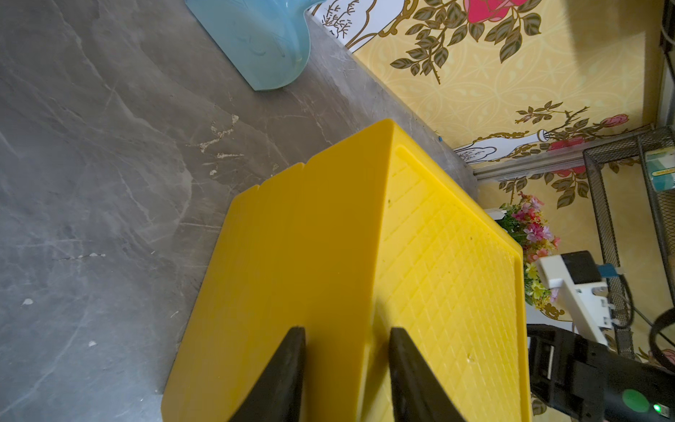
(1) Tell me the distance from the camera to pixel <584, 298>. [m]
Solution: About 0.242 meters.
(2) Tell me the distance from the camera to pixel <127, 181>. [m]
Solution: About 0.217 meters.
(3) Tell me the distance from the camera to pixel <119, 309>. [m]
Solution: About 0.206 meters.
